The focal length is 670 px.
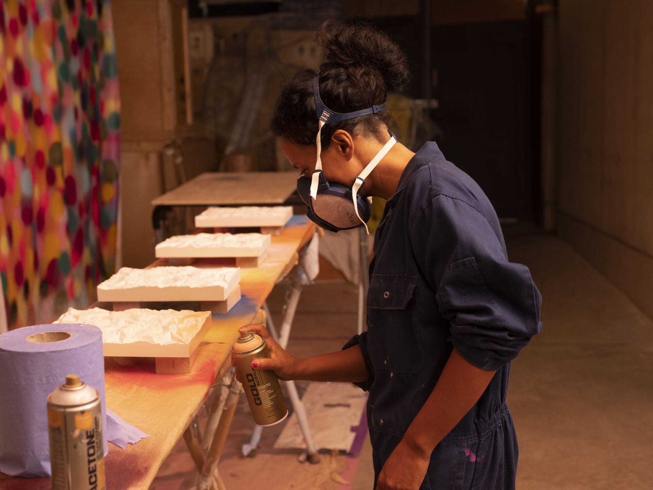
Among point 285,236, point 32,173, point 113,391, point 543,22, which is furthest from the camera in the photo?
point 543,22

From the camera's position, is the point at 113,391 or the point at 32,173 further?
the point at 32,173

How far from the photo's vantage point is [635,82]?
4598 mm

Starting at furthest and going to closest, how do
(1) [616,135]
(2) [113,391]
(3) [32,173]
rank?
(1) [616,135], (3) [32,173], (2) [113,391]

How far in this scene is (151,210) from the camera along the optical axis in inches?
202

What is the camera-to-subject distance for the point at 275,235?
259cm

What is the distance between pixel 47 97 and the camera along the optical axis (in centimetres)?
315

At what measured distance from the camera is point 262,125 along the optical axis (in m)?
5.55

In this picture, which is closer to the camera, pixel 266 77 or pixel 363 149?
pixel 363 149

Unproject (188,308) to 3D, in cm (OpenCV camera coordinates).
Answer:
(-35, 16, 168)

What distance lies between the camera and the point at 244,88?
18.1 feet

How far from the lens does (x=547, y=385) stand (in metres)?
3.42

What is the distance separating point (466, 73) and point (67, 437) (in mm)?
7424

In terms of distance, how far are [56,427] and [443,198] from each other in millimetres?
653

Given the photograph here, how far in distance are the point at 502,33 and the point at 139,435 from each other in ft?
24.0

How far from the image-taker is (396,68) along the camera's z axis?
4.25ft

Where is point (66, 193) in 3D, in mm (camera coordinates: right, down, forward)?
(-1315, -261, 3391)

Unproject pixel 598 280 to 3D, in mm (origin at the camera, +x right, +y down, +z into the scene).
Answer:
(2144, 281, 5285)

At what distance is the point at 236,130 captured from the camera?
5.52m

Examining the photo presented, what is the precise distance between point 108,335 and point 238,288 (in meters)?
0.48

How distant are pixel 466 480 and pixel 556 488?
1.51 meters

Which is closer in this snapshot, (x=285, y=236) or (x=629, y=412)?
(x=285, y=236)

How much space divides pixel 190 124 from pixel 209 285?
4335 millimetres
